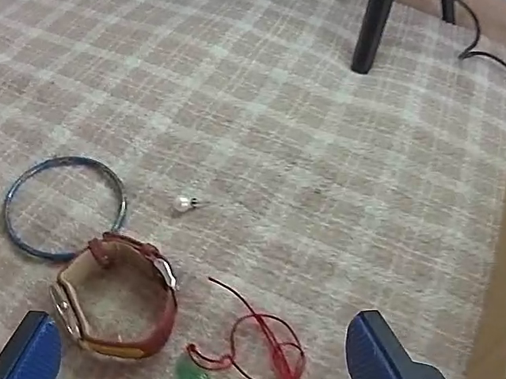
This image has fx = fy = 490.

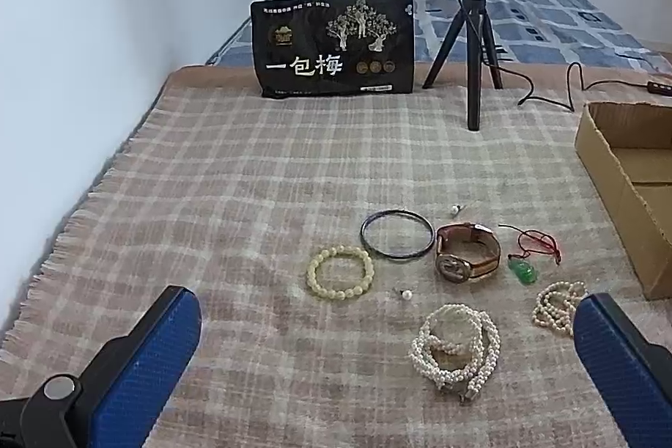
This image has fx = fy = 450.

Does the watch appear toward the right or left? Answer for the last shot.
right
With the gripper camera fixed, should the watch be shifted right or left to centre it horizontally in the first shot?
right
